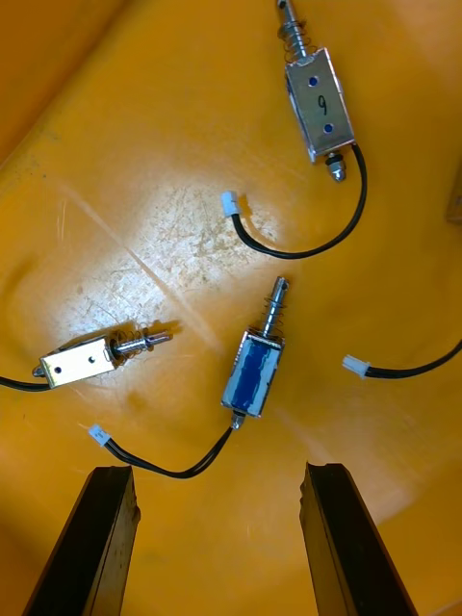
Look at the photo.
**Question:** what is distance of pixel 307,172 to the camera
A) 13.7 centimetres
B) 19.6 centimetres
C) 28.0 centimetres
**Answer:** A

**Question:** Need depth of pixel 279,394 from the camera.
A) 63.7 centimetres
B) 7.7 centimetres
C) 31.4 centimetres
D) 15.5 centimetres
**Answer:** D

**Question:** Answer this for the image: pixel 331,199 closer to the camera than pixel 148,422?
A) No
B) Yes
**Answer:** B

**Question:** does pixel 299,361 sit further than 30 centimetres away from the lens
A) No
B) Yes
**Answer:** A

